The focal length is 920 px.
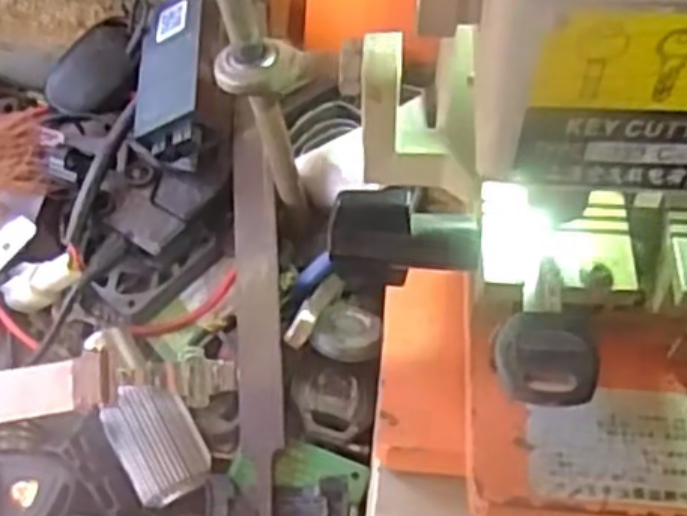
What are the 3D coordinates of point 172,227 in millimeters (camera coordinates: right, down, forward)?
(-68, -12, 359)

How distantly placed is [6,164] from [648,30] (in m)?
0.259

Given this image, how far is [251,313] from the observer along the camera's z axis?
35.4 centimetres

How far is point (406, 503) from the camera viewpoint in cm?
30.9

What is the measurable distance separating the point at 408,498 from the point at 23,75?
28.4 centimetres

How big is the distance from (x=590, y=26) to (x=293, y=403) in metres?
0.196

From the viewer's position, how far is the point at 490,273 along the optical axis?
27.4cm

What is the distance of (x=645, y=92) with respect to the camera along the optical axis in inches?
8.16

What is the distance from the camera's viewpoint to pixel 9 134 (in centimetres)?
36.1

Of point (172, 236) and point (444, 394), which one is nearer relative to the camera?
point (444, 394)

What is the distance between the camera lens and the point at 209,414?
0.344 meters

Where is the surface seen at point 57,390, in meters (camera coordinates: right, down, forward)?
(-0.102, 0.047, 0.319)

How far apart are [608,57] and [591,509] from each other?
0.448 feet

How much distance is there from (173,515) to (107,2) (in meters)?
0.251

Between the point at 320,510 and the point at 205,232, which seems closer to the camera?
the point at 320,510

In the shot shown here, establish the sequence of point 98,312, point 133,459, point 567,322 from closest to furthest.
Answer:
1. point 567,322
2. point 133,459
3. point 98,312

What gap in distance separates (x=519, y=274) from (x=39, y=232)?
0.702 feet

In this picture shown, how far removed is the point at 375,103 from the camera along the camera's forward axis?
311mm

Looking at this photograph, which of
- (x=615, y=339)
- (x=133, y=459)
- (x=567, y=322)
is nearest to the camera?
(x=567, y=322)

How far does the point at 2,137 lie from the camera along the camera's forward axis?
0.361m

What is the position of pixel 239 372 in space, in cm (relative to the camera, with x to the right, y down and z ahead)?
(-4.0, 4.4, 34.8)

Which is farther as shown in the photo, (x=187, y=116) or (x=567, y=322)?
(x=187, y=116)

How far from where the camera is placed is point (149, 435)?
1.079 feet
